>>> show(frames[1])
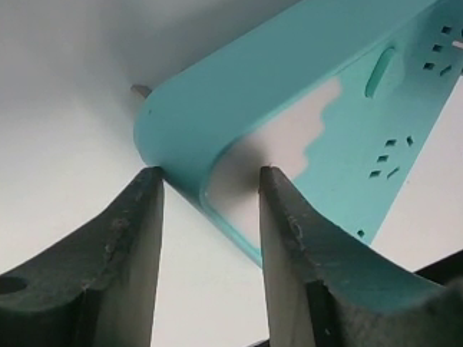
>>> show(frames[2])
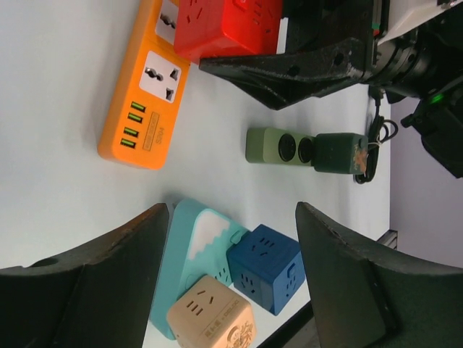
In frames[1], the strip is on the right.
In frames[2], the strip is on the left.
